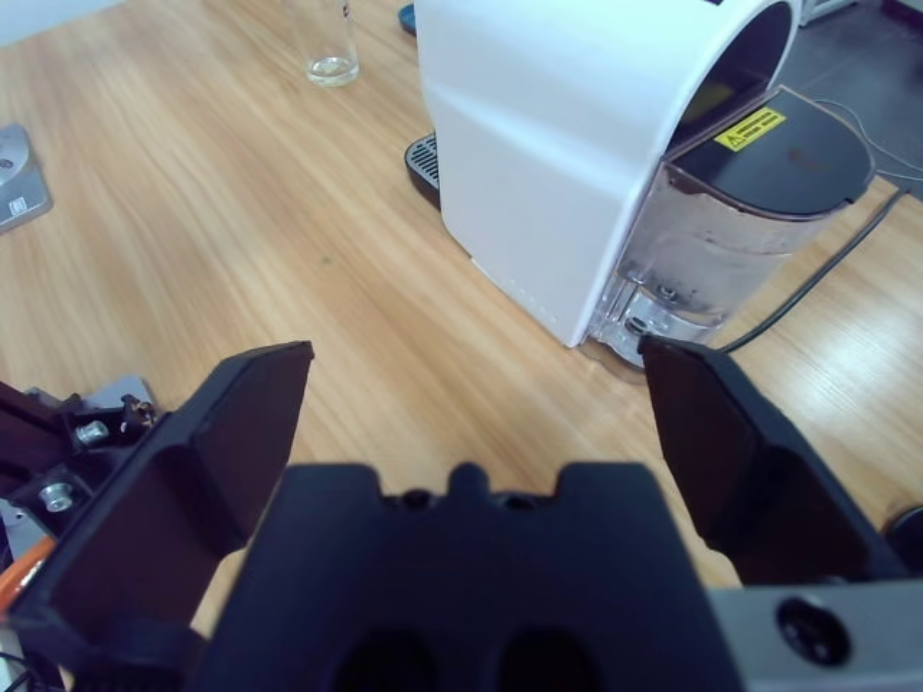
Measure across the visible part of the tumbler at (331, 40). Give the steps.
Actual size ≈ 6.7 cm
Opposite edges: (296, 45), (353, 37)
Size in the image = √((353 - 296)² + (45 - 37)²) = 58 px
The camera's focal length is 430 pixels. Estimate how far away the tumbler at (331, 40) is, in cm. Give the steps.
Distance from the camera = focal length × actual size / size in the image = 430 × 6.7 / 58 = 49.7 cm
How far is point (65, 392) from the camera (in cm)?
31.7
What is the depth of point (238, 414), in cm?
8.6
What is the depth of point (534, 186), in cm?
26.3
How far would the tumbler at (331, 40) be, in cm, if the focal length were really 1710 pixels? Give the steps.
Distance from the camera = focal length × actual size / size in the image = 1710 × 6.7 / 58 = 197.5 cm
